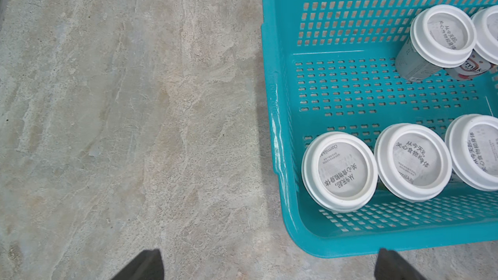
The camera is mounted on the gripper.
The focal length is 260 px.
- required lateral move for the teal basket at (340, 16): right
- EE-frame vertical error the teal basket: 35 millimeters up
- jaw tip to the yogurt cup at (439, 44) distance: 289 millimeters
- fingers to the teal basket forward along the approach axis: 273 millimeters
